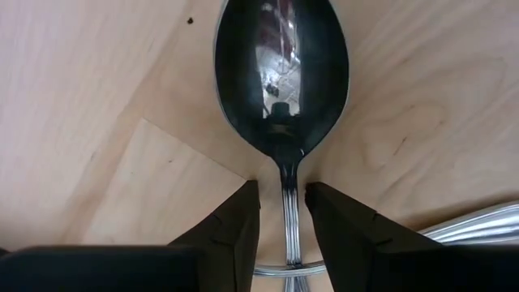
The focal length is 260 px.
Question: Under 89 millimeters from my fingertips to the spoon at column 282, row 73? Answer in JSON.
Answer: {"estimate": true}

